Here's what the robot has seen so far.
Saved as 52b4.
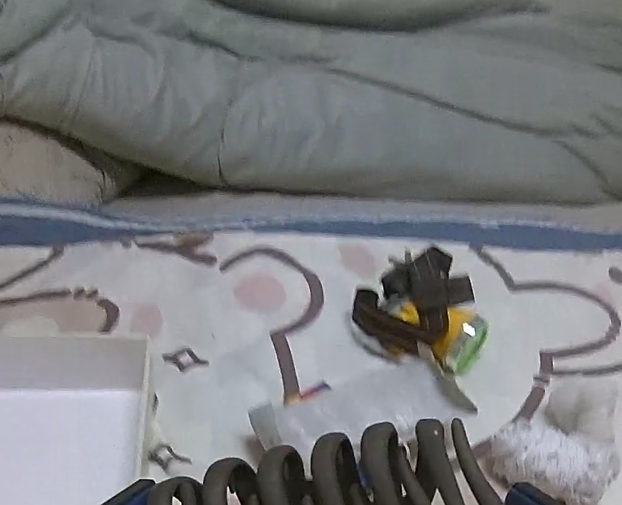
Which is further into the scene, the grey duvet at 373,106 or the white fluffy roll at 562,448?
The grey duvet.
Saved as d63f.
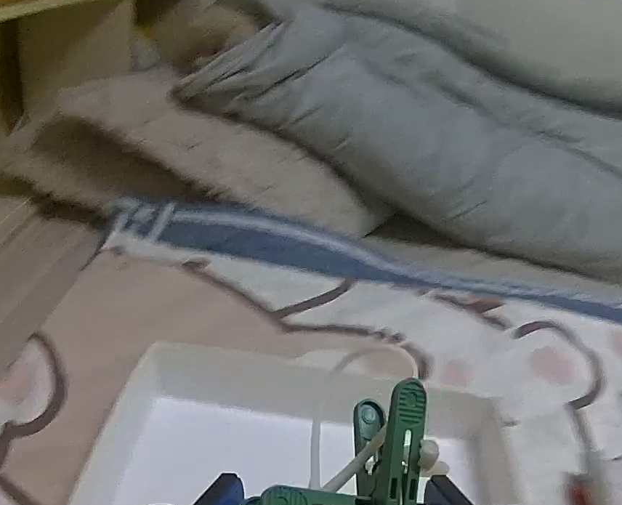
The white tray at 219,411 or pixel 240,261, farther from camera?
Pixel 240,261.
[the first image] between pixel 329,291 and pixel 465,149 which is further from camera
Pixel 465,149.
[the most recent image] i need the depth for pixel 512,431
Roughly 41.6 cm.
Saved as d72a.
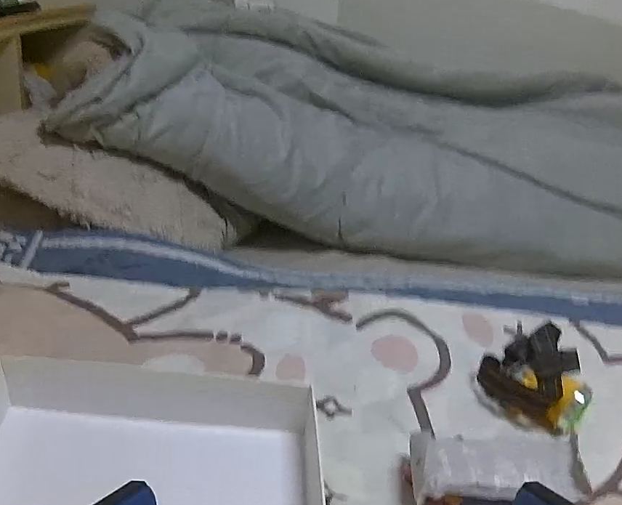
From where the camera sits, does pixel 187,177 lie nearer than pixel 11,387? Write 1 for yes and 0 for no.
0
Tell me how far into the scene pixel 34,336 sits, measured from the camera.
Roughly 48.5 cm.
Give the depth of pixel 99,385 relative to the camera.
Roughly 40.7 cm.
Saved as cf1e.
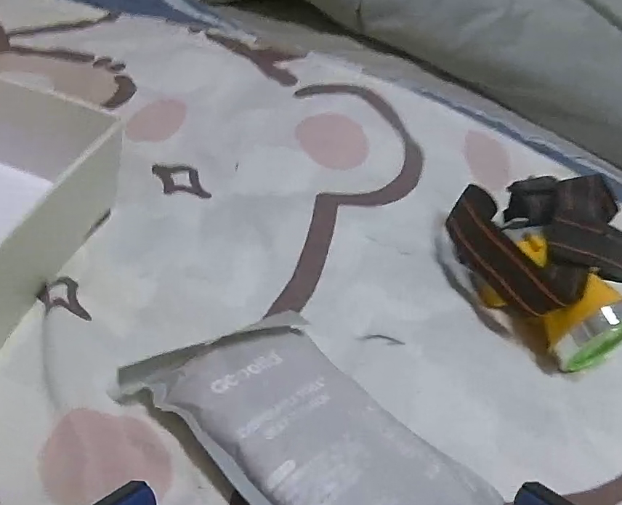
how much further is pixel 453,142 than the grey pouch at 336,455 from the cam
Roughly 17.0 cm.
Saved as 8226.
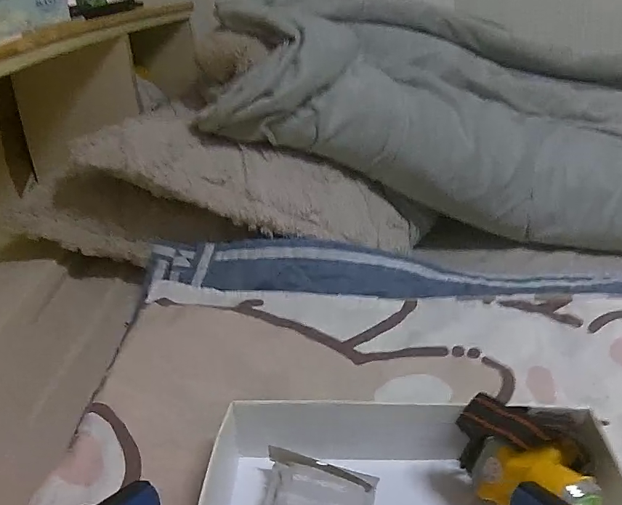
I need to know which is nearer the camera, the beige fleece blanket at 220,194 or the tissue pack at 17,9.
The beige fleece blanket.
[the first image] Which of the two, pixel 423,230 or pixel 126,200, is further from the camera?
Pixel 126,200.
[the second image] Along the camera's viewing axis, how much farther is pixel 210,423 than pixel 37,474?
Roughly 8.0 cm.
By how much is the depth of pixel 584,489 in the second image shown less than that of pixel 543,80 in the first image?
38.3 cm.
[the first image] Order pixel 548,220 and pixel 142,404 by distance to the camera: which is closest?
Pixel 142,404.
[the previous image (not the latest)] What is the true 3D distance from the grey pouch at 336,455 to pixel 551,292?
Roughly 13.2 cm.
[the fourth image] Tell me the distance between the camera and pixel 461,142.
Roughly 33.2 cm.
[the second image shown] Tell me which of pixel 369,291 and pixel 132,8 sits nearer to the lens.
Pixel 369,291.
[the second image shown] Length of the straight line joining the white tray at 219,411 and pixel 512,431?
Roughly 24.4 cm.
